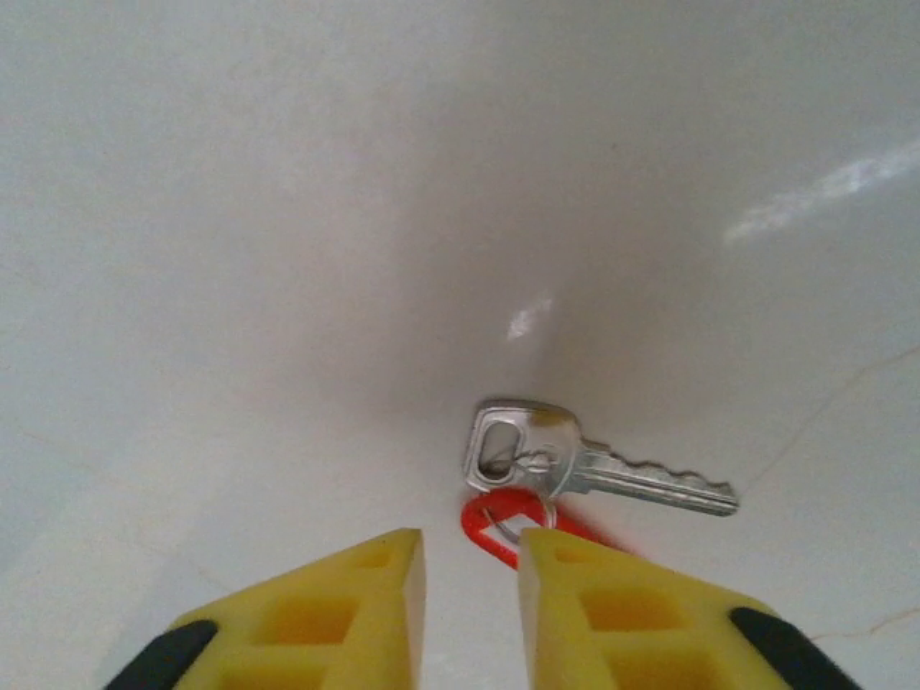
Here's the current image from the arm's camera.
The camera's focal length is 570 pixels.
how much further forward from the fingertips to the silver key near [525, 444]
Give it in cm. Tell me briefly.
About 1.9 centimeters.
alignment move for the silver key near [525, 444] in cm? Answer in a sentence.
That's 1.1 centimeters to the right and 0.8 centimeters up.
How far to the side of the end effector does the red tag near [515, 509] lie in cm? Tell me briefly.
0.9 centimeters to the right or so.
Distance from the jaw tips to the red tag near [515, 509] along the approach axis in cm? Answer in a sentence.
It's 1.8 centimeters.
